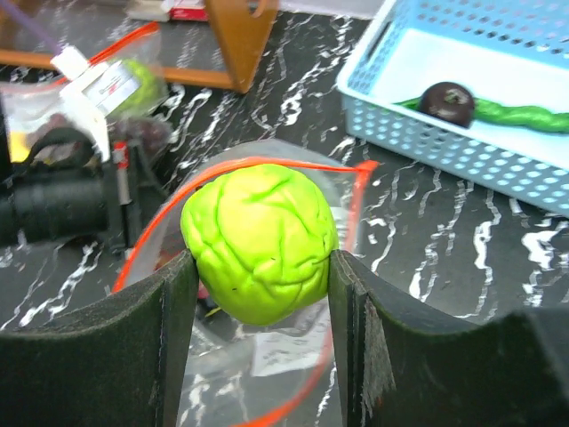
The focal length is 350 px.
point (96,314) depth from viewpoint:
3.1 inches
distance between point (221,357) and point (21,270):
10.7 inches
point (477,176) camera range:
14.4 inches
